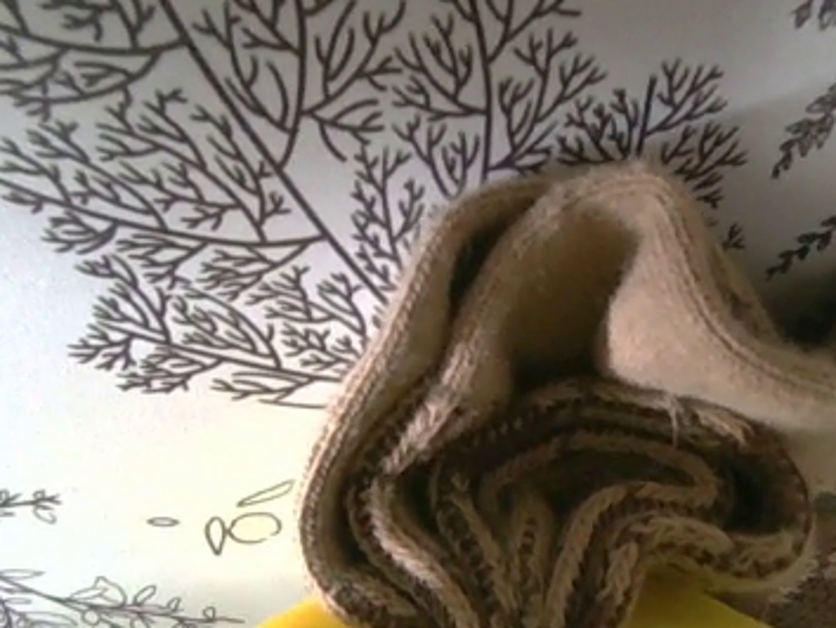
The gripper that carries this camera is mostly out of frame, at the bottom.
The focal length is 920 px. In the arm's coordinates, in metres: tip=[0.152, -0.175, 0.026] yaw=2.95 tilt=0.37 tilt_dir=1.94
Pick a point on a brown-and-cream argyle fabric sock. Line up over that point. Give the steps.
Brown-and-cream argyle fabric sock: at (577, 414)
Going straight down, the gripper lands at: (489, 477)
Gap right in the image ≈ 0.006 m
Gap up in the image ≈ 0.026 m
Image right, in the arm's axes = (cos(yaw), sin(yaw)) = (cos(2.95), sin(2.95)) = (-0.982, 0.190)
Image up, in the arm's axes = (-sin(yaw), cos(yaw)) = (-0.190, -0.982)
Move = gap right × image right + gap up × image up = 0.006 × (-0.982, 0.190) + 0.026 × (-0.190, -0.982) = (-0.011, -0.024) m
Goal = tip + move = (0.152, -0.175) + (-0.011, -0.024) = (0.141, -0.199) m
Length of the move = √((-0.011)² + (-0.024)²) = 0.026 m
Lined up already (within 0.02 m)? 0.026 ≥ 0.02, so no
